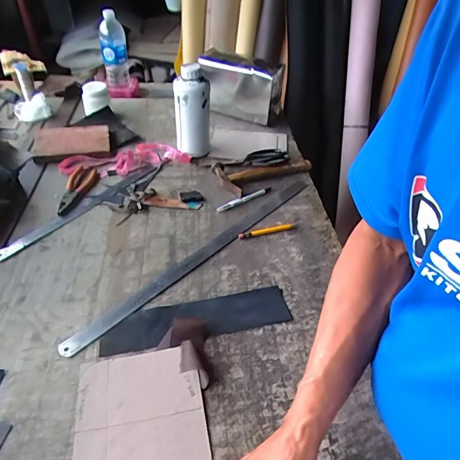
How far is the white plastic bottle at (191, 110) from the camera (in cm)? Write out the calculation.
Edges: (192, 63), (192, 157)
Real size across the line of sight: about 23.4 cm
Apparent size = 157 - 63 = 94 px
Focal length: about 380 px
Depth = focal length * real size / apparent size = 380 * 23.4 / 94 = 94.6 cm
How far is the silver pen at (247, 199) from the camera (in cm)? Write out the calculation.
Edges: (216, 211), (271, 187)
Real size across the line of sight: about 13.3 cm
Apparent size = sqrt((271 - 216)^2 + (211 - 187)^2) = 60 px
Depth = focal length * real size / apparent size = 380 * 13.3 / 60 = 84.2 cm
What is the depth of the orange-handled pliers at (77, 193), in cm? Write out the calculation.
Edges: (96, 170), (56, 213)
Real size across the line of sight: about 13.0 cm
Apparent size = sqrt((96 - 56)^2 + (213 - 170)^2) = 59 px
Depth = focal length * real size / apparent size = 380 * 13.0 / 59 = 83.7 cm
